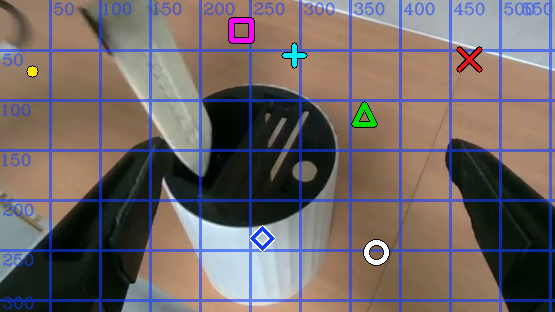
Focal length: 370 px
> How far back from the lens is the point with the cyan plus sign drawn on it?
Estimated at 639 mm.
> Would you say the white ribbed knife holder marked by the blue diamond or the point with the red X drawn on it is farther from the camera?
The point with the red X drawn on it is deeper.
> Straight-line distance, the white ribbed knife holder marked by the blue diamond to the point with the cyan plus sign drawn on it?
~421 mm
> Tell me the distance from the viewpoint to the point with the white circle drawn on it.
It's 424 mm away.
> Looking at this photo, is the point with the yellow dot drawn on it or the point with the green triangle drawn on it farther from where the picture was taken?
Farther: the point with the yellow dot drawn on it
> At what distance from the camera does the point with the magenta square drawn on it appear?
Maybe 692 mm.
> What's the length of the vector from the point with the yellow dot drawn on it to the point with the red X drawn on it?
It's about 752 mm.
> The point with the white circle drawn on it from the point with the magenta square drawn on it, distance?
Estimated: 471 mm.
